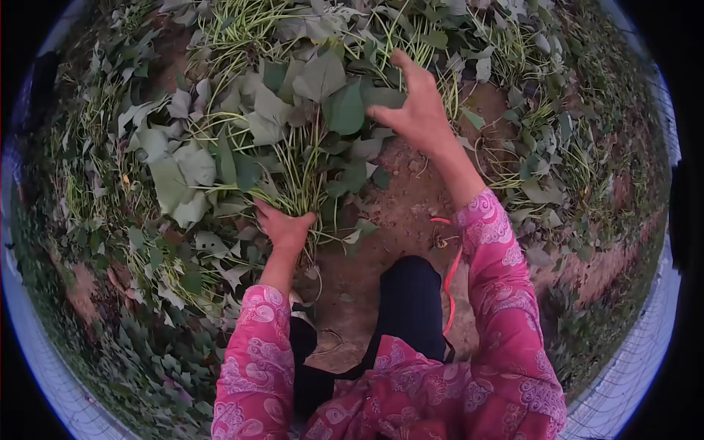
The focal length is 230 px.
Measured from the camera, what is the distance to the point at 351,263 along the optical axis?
59.4 centimetres

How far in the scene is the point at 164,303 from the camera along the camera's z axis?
0.500 meters

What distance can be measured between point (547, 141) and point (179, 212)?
90.2 cm

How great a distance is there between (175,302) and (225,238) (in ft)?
0.830

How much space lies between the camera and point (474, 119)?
0.348m

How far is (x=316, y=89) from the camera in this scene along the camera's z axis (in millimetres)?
270

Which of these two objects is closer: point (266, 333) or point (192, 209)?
point (266, 333)

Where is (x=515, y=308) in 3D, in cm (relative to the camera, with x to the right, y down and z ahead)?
(19.8, 10.4, 18.8)

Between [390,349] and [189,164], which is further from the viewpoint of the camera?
[390,349]

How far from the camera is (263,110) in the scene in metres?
0.313

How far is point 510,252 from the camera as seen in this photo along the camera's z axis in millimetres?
227

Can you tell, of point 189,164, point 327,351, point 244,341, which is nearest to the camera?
point 244,341

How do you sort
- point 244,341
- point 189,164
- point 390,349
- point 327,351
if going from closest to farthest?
1. point 244,341
2. point 189,164
3. point 390,349
4. point 327,351

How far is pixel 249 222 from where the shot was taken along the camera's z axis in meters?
0.479

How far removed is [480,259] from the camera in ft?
0.820

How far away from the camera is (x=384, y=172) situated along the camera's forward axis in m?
0.495

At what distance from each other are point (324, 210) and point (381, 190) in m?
0.142

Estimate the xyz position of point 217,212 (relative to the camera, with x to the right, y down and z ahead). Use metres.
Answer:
(-0.254, -0.011, 0.403)

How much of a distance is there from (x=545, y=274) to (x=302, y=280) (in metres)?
0.917

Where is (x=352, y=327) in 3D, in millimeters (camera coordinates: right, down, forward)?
(27, 358, 678)

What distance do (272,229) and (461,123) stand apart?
484 mm

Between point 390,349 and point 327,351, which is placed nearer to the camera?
point 390,349

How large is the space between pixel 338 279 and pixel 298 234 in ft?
0.916
